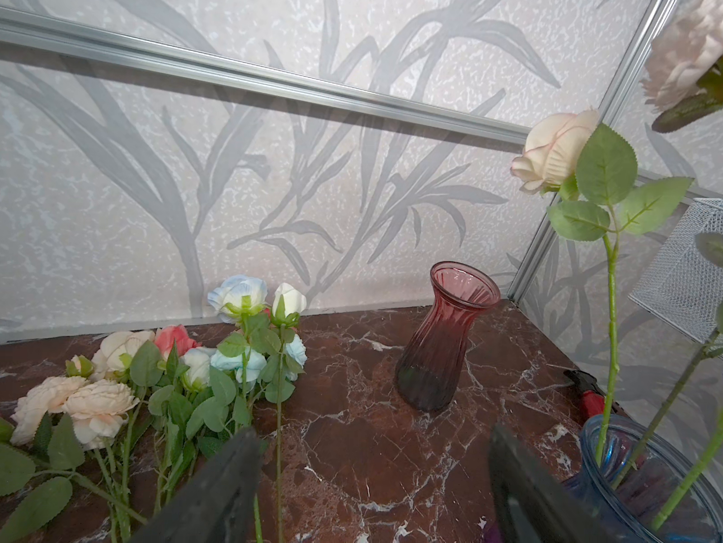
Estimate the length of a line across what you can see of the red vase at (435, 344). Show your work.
True span ≈ 22.4 cm
Edge pixels: (408, 402), (473, 267)
Span in pixels = √((473 - 408)² + (402 - 267)²) = 150 px
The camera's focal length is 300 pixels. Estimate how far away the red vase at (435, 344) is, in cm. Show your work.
Distance from the camera = focal length × true span / span in pixels = 300 × 22.4 / 150 = 44.8 cm
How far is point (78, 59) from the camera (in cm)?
36.0
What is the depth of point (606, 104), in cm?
65.3
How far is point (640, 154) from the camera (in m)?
0.621
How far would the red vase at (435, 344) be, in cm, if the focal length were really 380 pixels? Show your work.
Distance from the camera = focal length × true span / span in pixels = 380 × 22.4 / 150 = 56.7 cm
